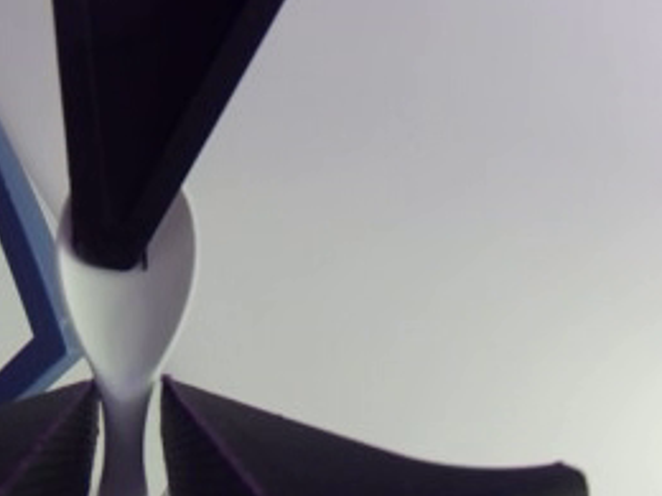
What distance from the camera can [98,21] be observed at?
81 millimetres

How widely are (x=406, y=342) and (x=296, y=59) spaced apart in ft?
1.260

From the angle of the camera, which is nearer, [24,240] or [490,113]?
[24,240]

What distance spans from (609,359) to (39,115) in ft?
2.864

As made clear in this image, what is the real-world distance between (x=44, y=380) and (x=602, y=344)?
2.437 ft

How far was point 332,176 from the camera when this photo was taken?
729 mm

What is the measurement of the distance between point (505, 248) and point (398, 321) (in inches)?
6.57

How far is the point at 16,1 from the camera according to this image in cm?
73.7

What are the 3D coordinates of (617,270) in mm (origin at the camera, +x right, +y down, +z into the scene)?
(399, 31, 724)

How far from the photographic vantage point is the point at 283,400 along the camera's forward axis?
72.8cm

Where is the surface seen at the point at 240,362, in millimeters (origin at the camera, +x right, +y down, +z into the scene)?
(-112, 147, 729)

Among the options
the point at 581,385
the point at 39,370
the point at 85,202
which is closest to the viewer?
the point at 85,202

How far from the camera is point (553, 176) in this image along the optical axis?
2.378ft

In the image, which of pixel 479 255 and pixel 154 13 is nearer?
pixel 154 13

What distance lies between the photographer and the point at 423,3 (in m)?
0.728

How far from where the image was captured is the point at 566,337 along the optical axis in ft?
2.378

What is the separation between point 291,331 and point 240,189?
0.192 m

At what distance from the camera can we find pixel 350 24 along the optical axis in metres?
0.729

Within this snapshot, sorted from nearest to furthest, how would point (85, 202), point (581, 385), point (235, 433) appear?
point (235, 433), point (85, 202), point (581, 385)

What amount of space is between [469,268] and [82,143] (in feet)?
2.217

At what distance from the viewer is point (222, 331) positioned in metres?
0.730

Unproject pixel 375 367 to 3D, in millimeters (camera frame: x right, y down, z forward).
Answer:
(61, 149, 727)

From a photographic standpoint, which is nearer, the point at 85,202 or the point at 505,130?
the point at 85,202
